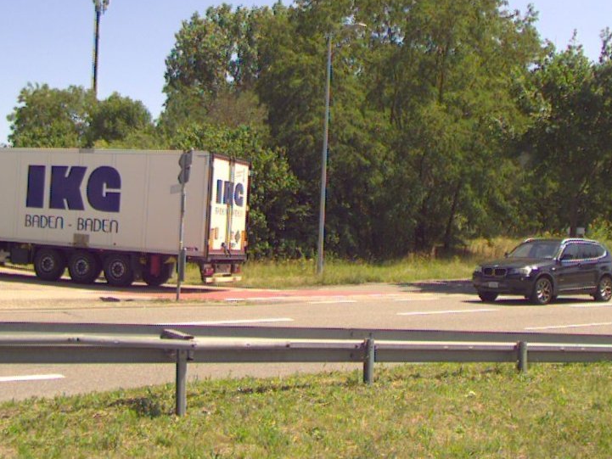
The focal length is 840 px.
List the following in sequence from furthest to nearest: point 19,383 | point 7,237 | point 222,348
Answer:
point 7,237
point 19,383
point 222,348

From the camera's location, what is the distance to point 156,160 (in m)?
24.1

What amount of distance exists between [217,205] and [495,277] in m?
7.71

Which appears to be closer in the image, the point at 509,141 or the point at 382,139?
the point at 509,141

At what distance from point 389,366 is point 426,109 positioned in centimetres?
2799

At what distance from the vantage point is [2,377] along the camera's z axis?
8216 mm

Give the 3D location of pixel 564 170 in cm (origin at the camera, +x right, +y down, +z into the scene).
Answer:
(880, -196, 2951)

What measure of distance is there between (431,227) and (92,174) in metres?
21.0

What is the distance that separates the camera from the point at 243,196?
24.9 meters

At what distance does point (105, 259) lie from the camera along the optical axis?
25.1 metres

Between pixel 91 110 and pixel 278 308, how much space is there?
31.5 metres

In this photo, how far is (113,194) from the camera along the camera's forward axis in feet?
80.5

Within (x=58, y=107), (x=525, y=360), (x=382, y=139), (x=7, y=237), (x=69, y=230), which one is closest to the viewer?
(x=525, y=360)

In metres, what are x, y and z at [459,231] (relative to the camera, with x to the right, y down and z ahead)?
(7.53, 0.09, 42.33)

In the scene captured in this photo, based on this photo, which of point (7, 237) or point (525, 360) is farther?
point (7, 237)

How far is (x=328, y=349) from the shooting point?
793 centimetres

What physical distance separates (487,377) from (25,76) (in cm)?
4825

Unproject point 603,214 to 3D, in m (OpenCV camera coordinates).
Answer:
(18.02, -0.91, 52.89)

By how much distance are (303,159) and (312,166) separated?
782 mm

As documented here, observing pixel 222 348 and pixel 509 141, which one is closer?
pixel 222 348

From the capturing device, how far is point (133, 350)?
6829 mm

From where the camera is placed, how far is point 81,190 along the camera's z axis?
25.0 meters

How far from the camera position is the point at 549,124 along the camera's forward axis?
27.8 m
